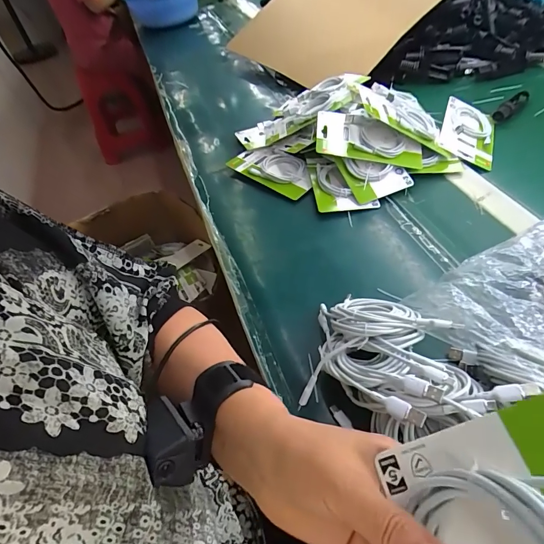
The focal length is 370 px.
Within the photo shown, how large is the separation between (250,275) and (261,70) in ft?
2.202

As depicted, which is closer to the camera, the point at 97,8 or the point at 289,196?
the point at 289,196

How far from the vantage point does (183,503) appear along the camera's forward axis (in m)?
0.285

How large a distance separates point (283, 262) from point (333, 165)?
0.191 m

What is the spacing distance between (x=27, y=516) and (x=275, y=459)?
4.91 inches

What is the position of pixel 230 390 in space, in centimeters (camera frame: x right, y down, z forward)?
(-2.8, 8.2, 25.7)

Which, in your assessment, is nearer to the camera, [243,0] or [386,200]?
[386,200]

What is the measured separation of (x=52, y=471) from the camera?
19.2cm

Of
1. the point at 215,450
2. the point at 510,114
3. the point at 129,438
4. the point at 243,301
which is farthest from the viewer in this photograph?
the point at 510,114

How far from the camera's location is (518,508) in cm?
14.5

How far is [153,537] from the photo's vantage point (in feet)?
0.708

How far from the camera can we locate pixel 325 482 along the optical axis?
185mm

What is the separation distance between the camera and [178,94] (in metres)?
1.099

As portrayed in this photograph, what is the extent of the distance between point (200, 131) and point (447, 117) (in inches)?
21.72

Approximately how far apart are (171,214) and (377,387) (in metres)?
0.940

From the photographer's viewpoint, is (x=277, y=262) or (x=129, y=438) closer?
(x=129, y=438)

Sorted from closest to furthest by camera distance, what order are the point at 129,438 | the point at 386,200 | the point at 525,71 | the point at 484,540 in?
1. the point at 484,540
2. the point at 129,438
3. the point at 386,200
4. the point at 525,71

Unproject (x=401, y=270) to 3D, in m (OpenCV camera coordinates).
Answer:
(0.184, -0.002, 0.524)

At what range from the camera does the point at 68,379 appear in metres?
0.205

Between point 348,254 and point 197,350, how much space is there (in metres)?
0.328

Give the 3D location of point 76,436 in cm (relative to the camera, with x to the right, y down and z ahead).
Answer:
(-10.6, 8.9, 20.3)

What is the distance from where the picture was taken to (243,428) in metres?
0.236

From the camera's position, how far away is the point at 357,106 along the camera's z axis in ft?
2.203
